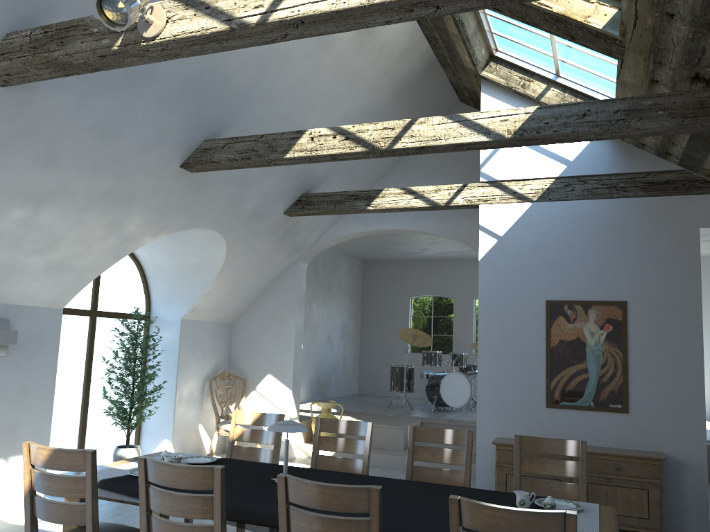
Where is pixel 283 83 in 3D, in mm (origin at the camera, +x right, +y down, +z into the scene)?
(-649, -1653, 5563)

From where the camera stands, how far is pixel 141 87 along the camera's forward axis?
4.59 metres

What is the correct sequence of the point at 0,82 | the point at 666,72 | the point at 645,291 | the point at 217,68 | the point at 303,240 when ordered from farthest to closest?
the point at 303,240 > the point at 645,291 > the point at 217,68 > the point at 666,72 > the point at 0,82

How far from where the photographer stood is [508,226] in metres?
6.35

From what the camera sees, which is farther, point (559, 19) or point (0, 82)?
point (559, 19)

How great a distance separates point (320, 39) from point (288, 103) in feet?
2.29

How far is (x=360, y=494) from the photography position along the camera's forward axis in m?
2.48

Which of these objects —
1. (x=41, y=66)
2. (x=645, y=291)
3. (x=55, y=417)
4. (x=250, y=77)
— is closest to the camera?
(x=41, y=66)

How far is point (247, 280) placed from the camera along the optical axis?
8139 mm

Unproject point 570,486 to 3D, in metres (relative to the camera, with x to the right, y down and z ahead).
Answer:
(1.40, 1.43, 3.99)

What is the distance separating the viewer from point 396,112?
724cm

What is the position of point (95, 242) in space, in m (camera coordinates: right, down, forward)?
(-2.37, -0.21, 5.61)

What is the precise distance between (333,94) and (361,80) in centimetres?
35

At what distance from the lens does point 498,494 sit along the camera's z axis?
140 inches

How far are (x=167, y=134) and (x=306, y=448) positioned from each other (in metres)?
5.01

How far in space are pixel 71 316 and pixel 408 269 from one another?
790 cm

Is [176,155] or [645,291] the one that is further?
[645,291]

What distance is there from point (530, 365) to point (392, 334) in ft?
24.1

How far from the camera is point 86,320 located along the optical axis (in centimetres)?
702

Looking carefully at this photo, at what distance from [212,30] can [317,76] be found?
9.20 feet

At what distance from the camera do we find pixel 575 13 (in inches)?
169

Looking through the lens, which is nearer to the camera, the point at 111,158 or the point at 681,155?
the point at 111,158

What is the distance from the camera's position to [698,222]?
5708 mm
